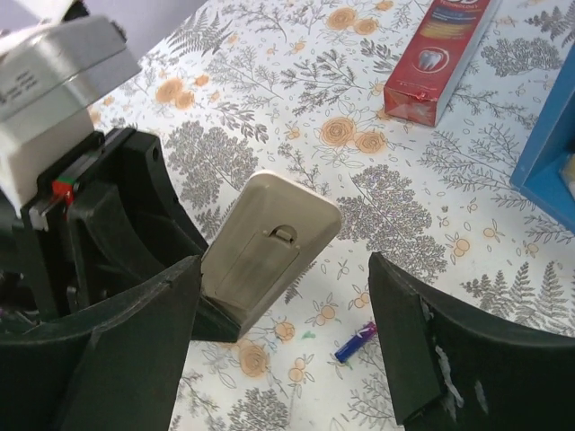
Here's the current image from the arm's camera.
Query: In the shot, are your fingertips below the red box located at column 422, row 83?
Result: yes
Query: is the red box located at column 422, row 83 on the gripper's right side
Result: yes
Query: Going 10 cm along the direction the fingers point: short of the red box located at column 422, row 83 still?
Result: yes
